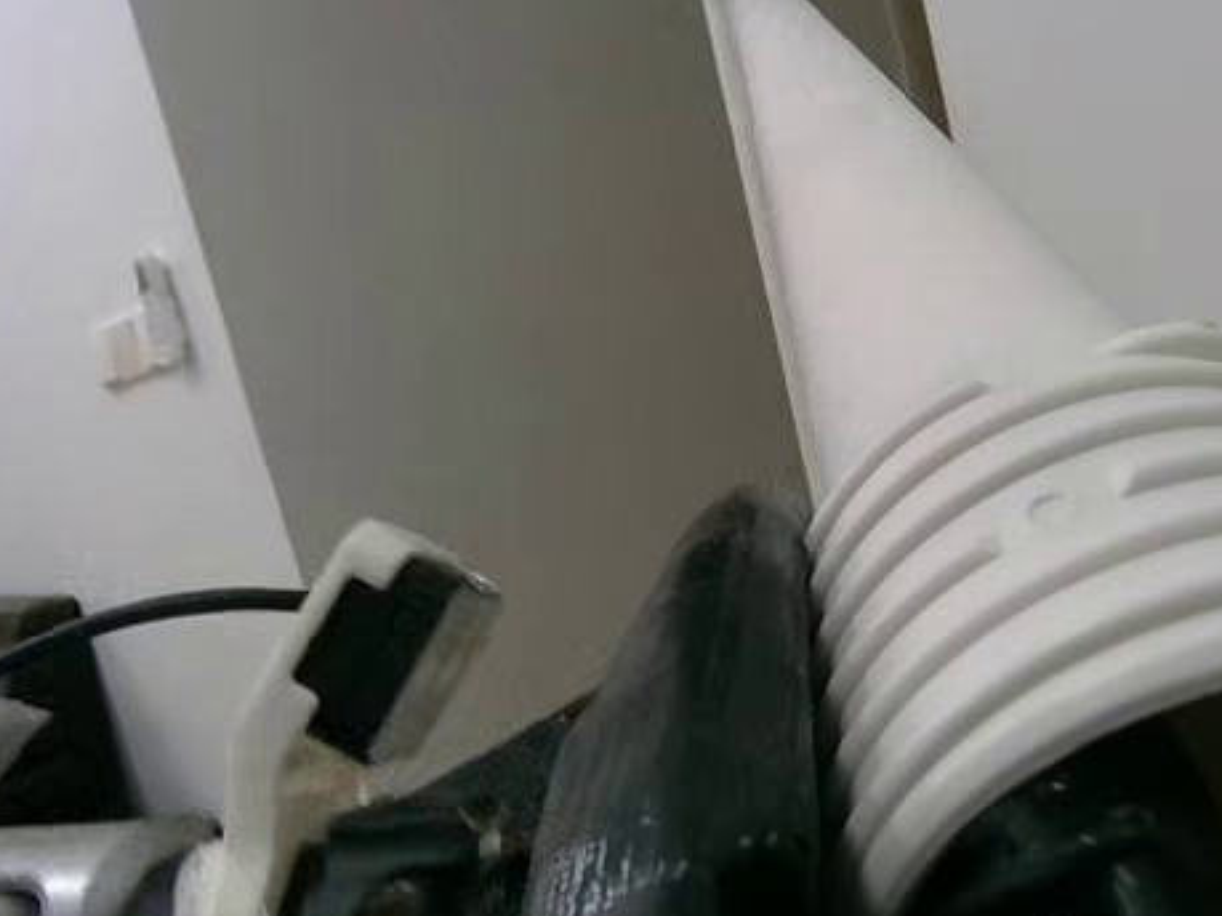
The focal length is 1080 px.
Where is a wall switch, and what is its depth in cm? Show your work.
Pixel: (142, 318)
Edges: (139, 259), (147, 376)
Apparent span = √((147 - 139)² + (376 - 259)²) = 117 px
Real span ≈ 11.1 cm
Depth = focal length × real span / apparent span = 1080 × 11.1 / 117 = 102.5 cm
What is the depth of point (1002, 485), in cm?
6.6
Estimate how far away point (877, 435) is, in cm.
7.6
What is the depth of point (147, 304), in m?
1.00
